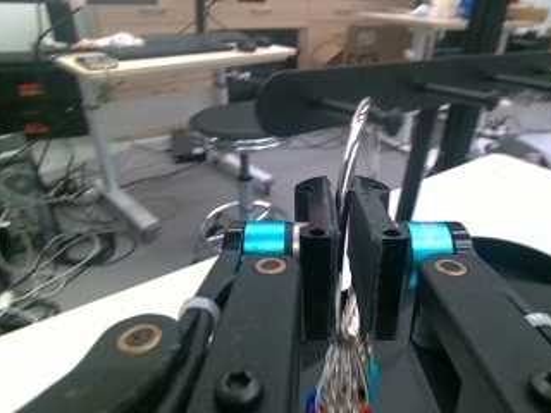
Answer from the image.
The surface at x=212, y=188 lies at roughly 179.7 centimetres from the camera.
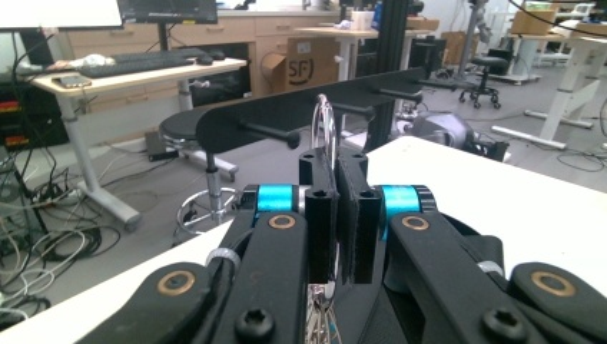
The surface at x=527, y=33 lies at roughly 211.9 centimetres from the camera.
